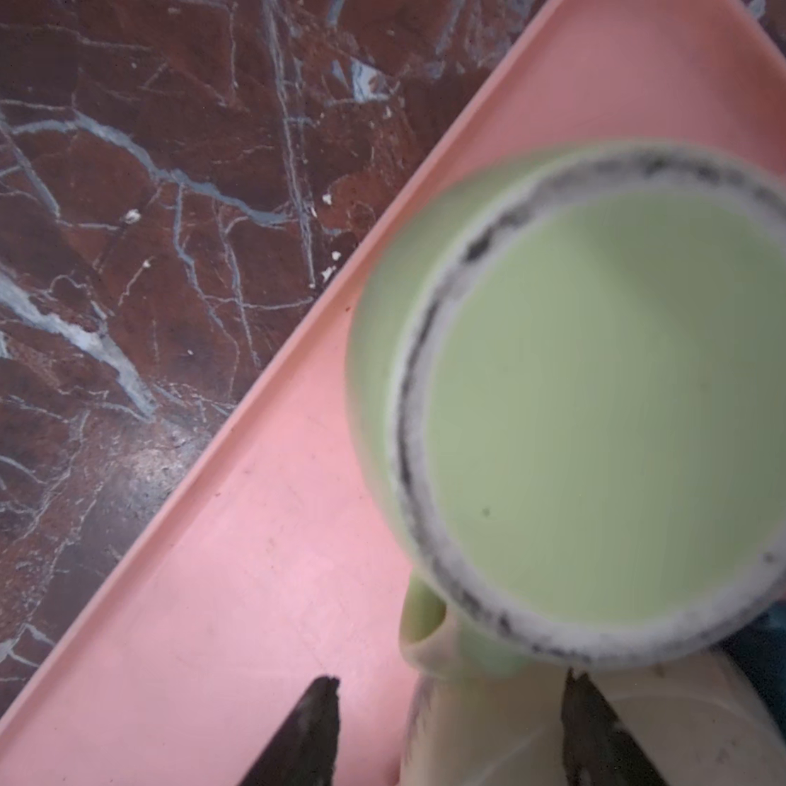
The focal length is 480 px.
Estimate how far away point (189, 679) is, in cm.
16.9
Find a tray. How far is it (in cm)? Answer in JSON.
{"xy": [252, 593], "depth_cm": 16.5}
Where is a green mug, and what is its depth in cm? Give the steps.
Position in the image: (611, 395)
Opposite edges: (583, 147), (638, 665)
Span in the image = √((638 - 583)² + (665 - 147)²) = 521 px
Real span ≈ 5.8 cm
Depth = focal length × real span / span in the image = 480 × 5.8 / 521 = 5.3 cm
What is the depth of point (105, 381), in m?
0.151
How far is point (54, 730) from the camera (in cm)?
16.9
